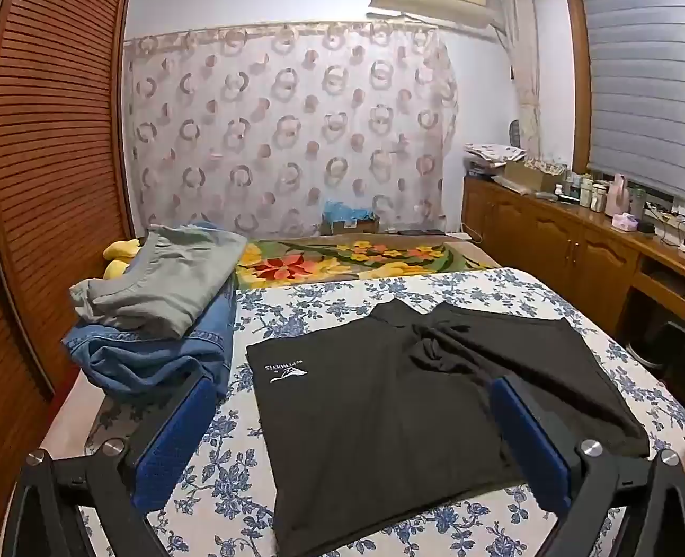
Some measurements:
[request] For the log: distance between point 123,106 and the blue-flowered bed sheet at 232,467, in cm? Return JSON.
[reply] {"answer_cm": 233.8}
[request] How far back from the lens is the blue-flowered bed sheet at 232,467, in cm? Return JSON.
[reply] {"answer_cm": 22.3}
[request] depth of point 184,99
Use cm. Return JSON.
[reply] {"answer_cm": 169.3}
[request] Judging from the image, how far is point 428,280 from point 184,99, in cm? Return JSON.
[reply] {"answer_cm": 200.1}
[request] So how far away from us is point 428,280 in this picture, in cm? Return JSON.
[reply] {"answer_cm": 52.1}
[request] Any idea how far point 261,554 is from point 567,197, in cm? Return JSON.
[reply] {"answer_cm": 205.0}
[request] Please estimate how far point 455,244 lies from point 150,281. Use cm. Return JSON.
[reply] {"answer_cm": 147.9}
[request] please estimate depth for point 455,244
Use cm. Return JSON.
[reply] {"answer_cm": 155.1}
